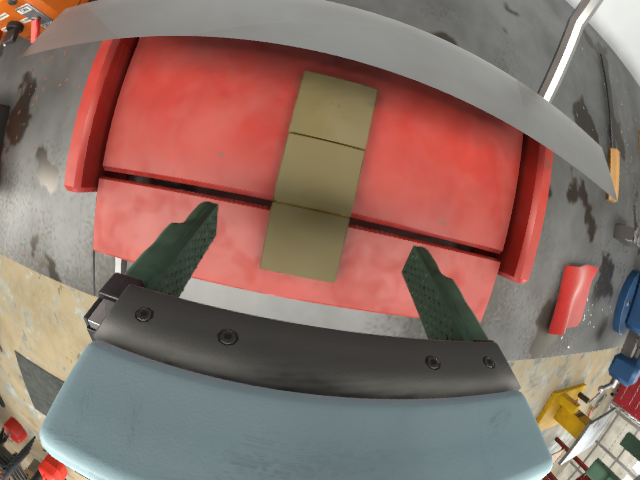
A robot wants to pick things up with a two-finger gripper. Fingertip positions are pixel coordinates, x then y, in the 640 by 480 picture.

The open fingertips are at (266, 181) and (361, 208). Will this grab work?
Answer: Yes

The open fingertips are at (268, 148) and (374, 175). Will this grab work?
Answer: Yes

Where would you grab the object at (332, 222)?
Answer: [[266, 164], [370, 187]]

